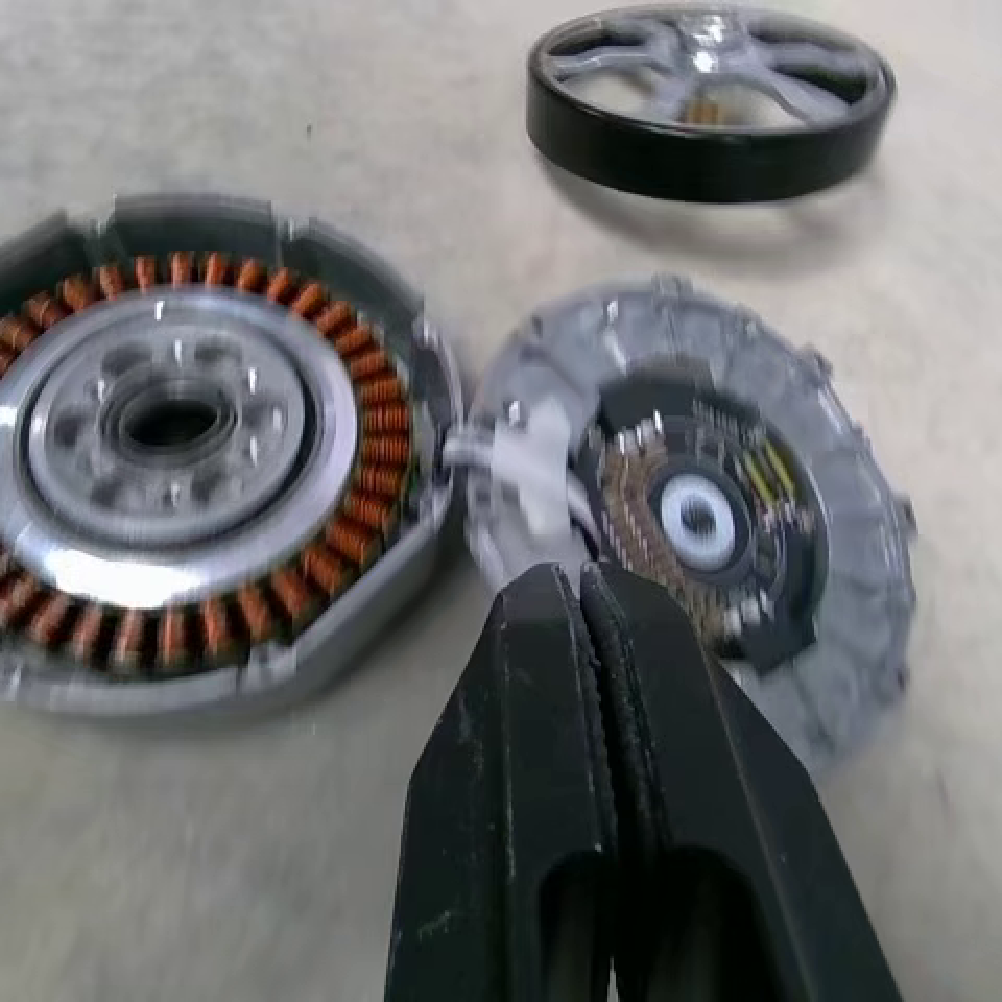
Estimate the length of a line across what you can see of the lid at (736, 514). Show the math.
True span ≈ 8.1 cm
Edge pixels: (489, 372), (911, 614)
Span in pixels = √((911 − 489)² + (614 − 372)²) = 486 px
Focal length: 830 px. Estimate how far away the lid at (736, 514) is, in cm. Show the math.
Depth = focal length × true span ÷ span in pixels = 830 × 8.1 ÷ 486 = 13.8 cm
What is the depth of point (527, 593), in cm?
8.2
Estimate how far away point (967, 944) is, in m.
0.123
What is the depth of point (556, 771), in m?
0.061
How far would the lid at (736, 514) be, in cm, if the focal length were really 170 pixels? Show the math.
Depth = focal length × true span ÷ span in pixels = 170 × 8.1 ÷ 486 = 2.8 cm
